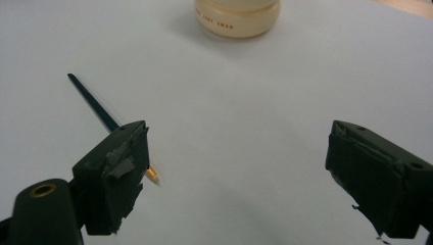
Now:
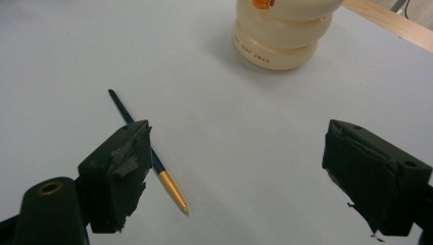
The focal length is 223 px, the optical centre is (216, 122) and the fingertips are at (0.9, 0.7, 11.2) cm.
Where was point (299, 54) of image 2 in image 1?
[265, 16]
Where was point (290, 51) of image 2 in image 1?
[253, 13]
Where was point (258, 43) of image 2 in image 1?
[221, 11]
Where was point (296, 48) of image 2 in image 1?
[262, 8]
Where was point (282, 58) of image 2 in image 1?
[247, 23]
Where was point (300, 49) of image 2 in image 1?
[266, 9]
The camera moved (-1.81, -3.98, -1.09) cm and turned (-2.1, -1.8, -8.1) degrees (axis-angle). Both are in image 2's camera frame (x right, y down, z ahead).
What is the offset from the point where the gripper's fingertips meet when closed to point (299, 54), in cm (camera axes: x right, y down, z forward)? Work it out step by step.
Same point in image 1: (265, 16)
Lens distortion: small
Corrected for the turn = (265, 16) rotated by (2.1, 1.8, 8.1) degrees = (289, 14)
Disparity in y = 14 − 54 = -40 px
Pixels from centre = 14 − 122 = -108 px
Depth = (focal length × move down − pixels from centre × move ahead) ÷ disparity = (223 × (-3.98) − (-108) × (-1.09)) ÷ (-40) = (-887.54 − 117.72) ÷ (-40) = -1005.26 ÷ (-40) = 25.1 cm
Right of the camera = (x − centre x) × depth ÷ focal length = (299 − 216) × 25.1 ÷ 223 = 9.3 cm
Down from the camera = (y − centre y) × depth ÷ focal length = (54 − 122) × 25.1 ÷ 223 = -7.7 cm
From the fingertips = (right, down, depth) − fingertips = (9.3, -7.7, 25.1) − (0.9, 0.7, 11.2) = (8.4, -8.4, 13.9) cm
Between the fingers? no
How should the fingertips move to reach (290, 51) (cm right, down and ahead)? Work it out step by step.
Same point in image 1: (253, 13)
Lens distortion: small
Corrected for the turn = (253, 13) rotated by (2.1, 1.8, 8.1) degrees = (277, 9)
Disparity in y = 9 − 51 = -42 px
Pixels from centre = 9 − 122 = -113 px
Depth = (focal length × move down − pixels from centre × move ahead) ÷ disparity = (223 × (-3.98) − (-113) × (-1.09)) ÷ (-42) = (-887.54 − 123.17) ÷ (-42) = -1010.71 ÷ (-42) = 24.1 cm
Right of the camera = (x − centre x) × depth ÷ focal length = (290 − 216) × 24.1 ÷ 223 = 8.0 cm
Down from the camera = (y − centre y) × depth ÷ focal length = (51 − 122) × 24.1 ÷ 223 = -7.7 cm
From the fingertips = (right, down, depth) − fingertips = (8.0, -7.7, 24.1) − (0.9, 0.7, 11.2) = (7.1, -8.4, 12.9) cm
Between the fingers? no
